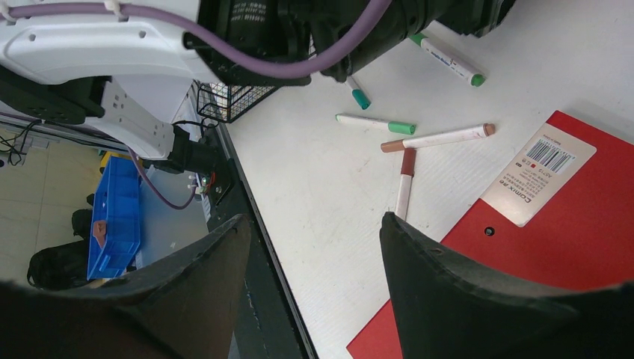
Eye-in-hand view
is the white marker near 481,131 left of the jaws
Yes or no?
No

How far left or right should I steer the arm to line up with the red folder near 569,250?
Right 19.0 centimeters

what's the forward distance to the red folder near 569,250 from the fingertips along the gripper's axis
~3.2 centimeters

